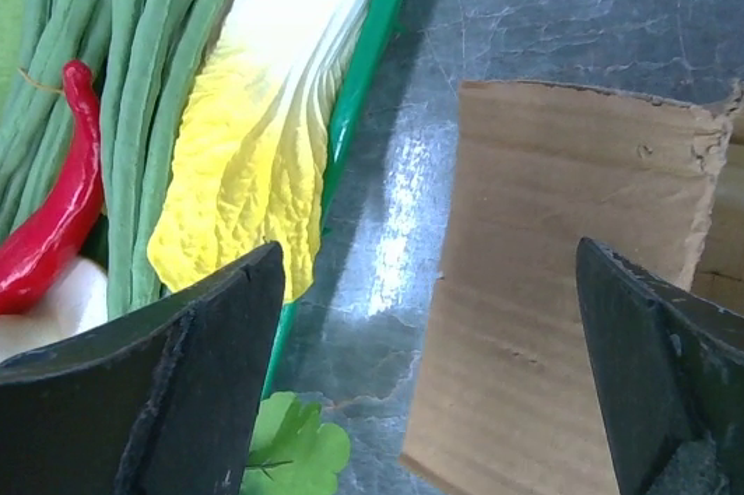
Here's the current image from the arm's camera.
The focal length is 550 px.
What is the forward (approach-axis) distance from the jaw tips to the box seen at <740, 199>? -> 0.111 metres
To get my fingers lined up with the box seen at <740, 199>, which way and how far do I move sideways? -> 0.175 metres right
